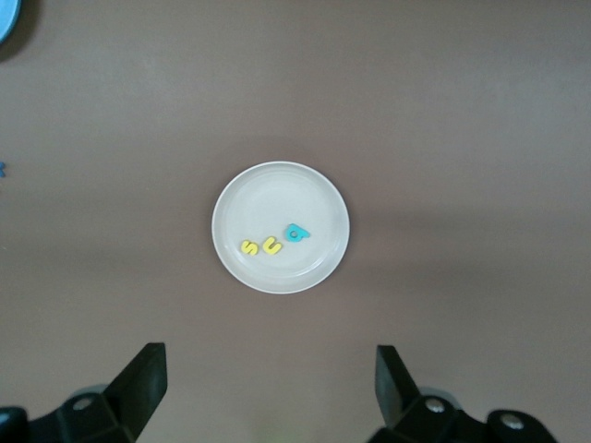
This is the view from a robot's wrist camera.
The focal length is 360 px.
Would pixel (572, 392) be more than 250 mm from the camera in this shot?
yep

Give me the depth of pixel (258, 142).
512 mm

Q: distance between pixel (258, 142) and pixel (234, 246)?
159 mm

